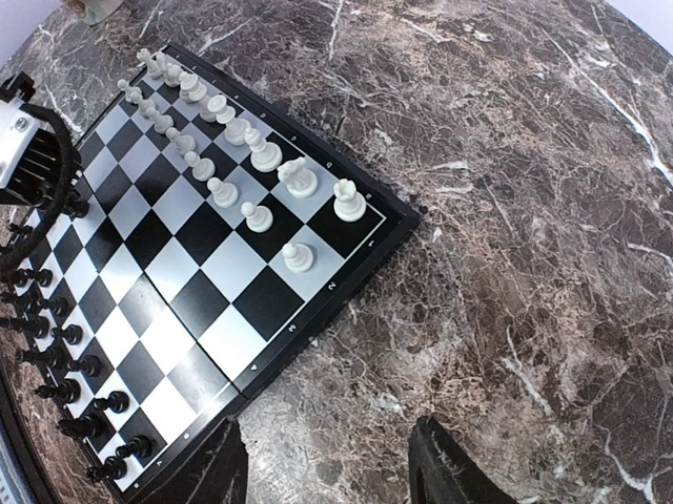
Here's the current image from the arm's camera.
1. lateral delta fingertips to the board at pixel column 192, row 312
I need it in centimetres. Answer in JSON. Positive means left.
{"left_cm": 8.2}
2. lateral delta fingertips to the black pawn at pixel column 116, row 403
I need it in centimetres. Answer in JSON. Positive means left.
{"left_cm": 14.1}
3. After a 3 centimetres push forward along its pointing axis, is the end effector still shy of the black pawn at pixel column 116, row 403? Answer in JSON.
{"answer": true}
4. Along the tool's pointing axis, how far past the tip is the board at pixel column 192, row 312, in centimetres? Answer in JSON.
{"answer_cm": 10.9}
